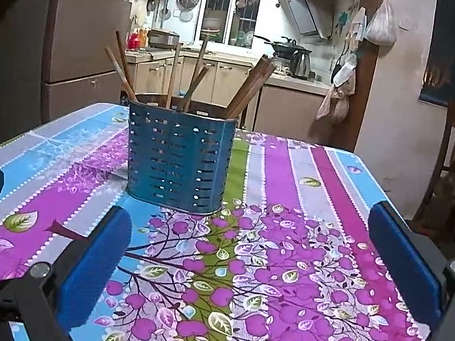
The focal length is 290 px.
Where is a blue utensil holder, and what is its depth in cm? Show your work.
Position in the image: (179, 154)
Endpoints: (128, 145), (228, 163)
Size in pixels = √((228 − 128)² + (163 − 145)²) = 102 px
Actual size ≈ 13.9 cm
Depth = focal length × actual size ÷ size in pixels = 290 × 13.9 ÷ 102 = 39.5 cm
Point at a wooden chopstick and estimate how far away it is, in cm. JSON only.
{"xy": [127, 88], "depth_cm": 35.9}
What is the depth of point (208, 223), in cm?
37.2
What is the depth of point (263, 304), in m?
0.253
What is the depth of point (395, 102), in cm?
152.9
